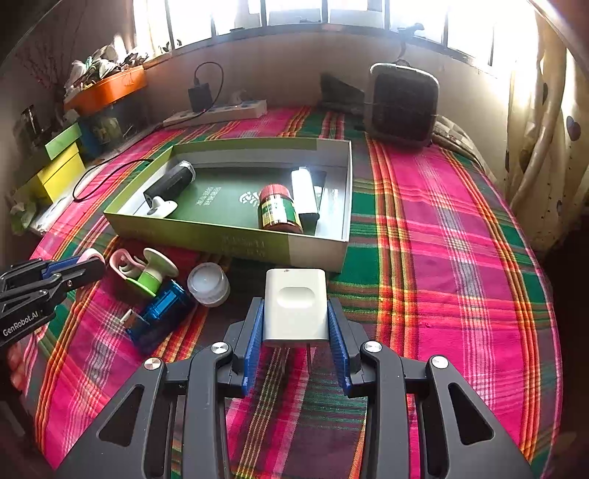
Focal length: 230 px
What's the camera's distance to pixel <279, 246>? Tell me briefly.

About 15.1 centimeters from the camera.

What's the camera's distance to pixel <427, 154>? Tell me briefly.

About 29.7 centimeters from the camera.

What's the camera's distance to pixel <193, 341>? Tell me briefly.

About 13.1 centimeters from the camera.

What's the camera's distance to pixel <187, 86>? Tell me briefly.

About 45.6 centimeters from the camera.

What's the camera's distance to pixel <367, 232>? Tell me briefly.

About 18.6 centimeters from the camera.

